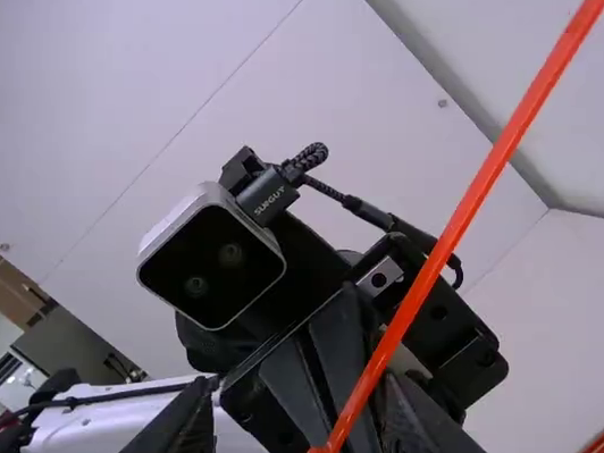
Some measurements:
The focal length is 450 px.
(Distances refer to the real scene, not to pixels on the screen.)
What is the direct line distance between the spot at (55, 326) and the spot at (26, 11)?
They're about 128.7 centimeters apart.
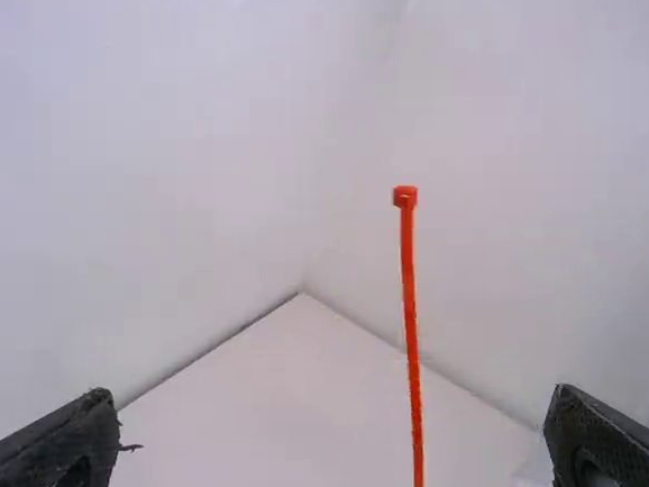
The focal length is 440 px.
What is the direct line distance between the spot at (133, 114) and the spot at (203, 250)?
They're about 25.5 centimeters apart.
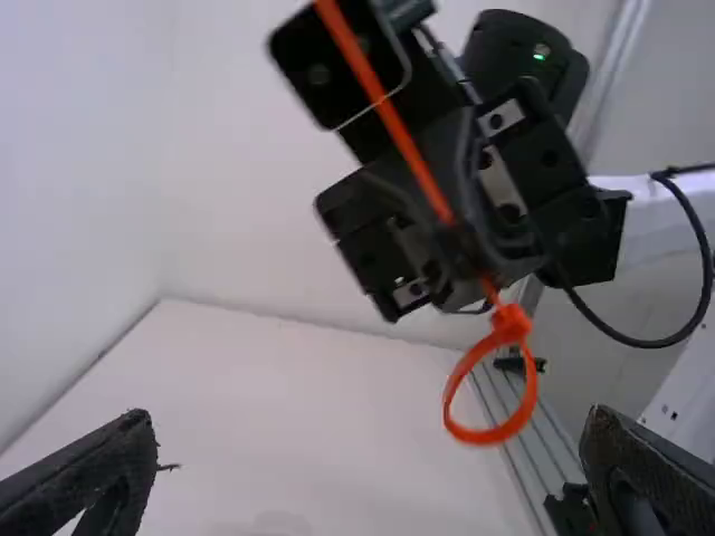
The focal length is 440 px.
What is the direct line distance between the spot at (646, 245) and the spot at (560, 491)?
They're about 46.7 centimeters apart.
